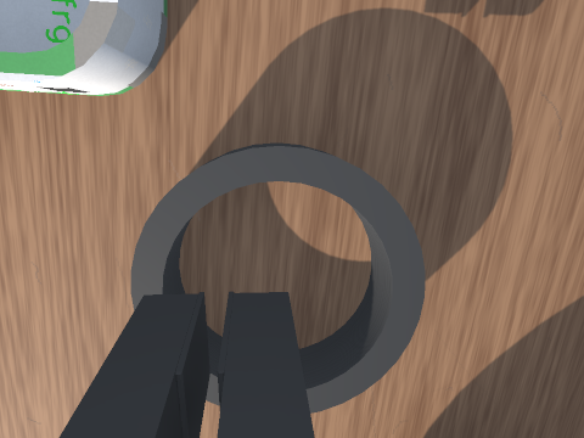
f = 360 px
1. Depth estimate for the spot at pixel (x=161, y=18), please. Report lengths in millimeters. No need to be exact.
109
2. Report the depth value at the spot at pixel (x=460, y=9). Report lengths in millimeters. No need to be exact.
123
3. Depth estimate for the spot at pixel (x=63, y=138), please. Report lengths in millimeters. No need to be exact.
122
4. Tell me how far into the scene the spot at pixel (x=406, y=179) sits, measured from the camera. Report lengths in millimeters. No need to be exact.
136
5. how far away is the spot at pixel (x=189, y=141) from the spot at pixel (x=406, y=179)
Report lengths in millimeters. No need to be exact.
81
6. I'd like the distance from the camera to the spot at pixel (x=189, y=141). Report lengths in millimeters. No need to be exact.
126
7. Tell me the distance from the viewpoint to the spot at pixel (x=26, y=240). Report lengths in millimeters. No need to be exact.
131
